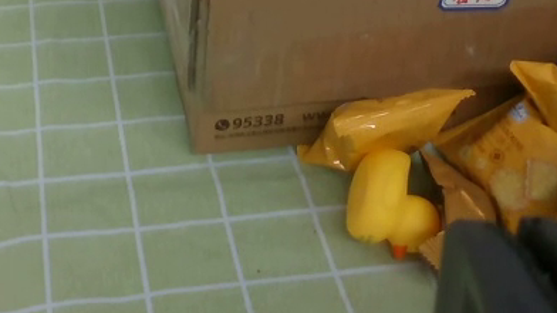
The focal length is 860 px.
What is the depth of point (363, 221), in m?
0.444
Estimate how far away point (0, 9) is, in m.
0.600
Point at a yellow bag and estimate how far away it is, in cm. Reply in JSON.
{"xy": [402, 123], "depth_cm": 44.6}
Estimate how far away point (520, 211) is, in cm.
44.6
